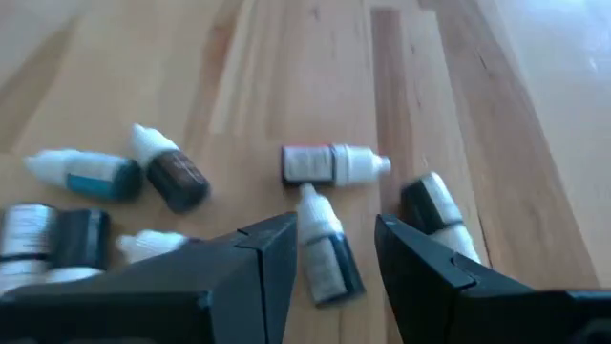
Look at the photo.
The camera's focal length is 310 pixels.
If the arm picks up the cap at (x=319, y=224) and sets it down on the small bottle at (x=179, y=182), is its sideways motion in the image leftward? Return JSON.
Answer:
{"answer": "yes"}
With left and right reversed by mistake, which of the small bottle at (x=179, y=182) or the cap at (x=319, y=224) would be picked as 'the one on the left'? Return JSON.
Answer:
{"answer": "the cap"}
